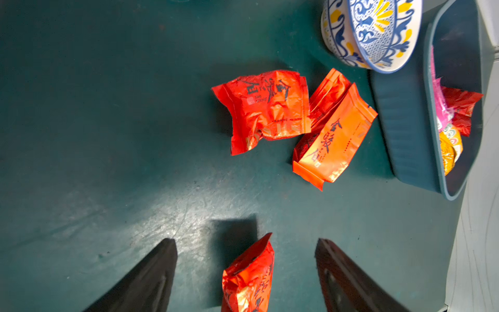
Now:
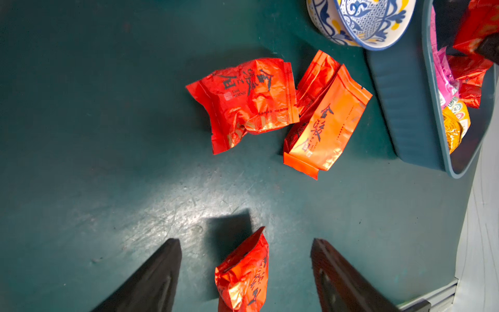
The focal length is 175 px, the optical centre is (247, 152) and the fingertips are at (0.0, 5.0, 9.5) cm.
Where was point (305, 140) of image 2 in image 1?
[315, 150]
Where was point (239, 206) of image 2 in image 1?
[247, 211]
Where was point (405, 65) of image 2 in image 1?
[406, 89]
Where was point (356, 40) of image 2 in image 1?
[368, 62]
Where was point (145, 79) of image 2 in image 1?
[172, 78]
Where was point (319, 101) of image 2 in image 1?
[330, 115]
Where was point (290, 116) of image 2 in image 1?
[302, 126]
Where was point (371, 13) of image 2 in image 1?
[377, 41]
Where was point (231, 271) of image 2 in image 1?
[239, 275]
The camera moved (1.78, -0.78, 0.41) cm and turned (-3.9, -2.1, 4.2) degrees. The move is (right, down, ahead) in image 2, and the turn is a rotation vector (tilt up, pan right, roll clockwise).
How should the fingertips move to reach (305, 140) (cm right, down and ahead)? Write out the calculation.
Match in image 1: (315, 150)
Lens distortion: small
Without the rotation = (315, 150) rotated by (3.9, 2.1, -4.2) degrees = (322, 133)
Shift in x = 322 − 305 = 17 px
Pixels from centre = 322 − 247 = 75 px
Depth = (focal length × move right − pixels from centre × move ahead) / shift = (175 × 1.78 − 75 × 0.41) / 17 = (311.5 − 30.75) / 17 = 280.75 / 17 = 16.5 cm
Right of the camera = (x − centre x) × depth / focal length = (305 − 247) × 16.5 / 175 = 5.5 cm
Down from the camera = (y − centre y) × depth / focal length = (140 − 152) × 16.5 / 175 = -1.1 cm
Offset = (right, down, depth) − fingertips = (5.5, -1.1, 16.5) − (0.0, 5.0, 9.5) = (5.5, -6.1, 7.0) cm
Would closing now pinch that exact spot? no
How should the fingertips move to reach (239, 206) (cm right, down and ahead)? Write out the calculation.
Match in image 1: (247, 211)
Lens distortion: small
Without the rotation = (247, 211) rotated by (3.9, 2.1, -4.2) degrees = (257, 198)
Shift in x = 257 − 239 = 18 px
Pixels from centre = 257 − 247 = 10 px
Depth = (focal length × move right − pixels from centre × move ahead) / shift = (175 × 1.78 − 10 × 0.41) / 18 = (311.5 − 4.1) / 18 = 307.4 / 18 = 17.1 cm
Right of the camera ≈ -0.8 cm
Down from the camera ≈ 5.0 cm
Offset = (right, down, depth) − fingertips = (-0.8, 5.0, 17.1) − (0.0, 5.0, 9.5) = (-0.8, 0.0, 7.6) cm
Would closing now pinch that exact spot? no
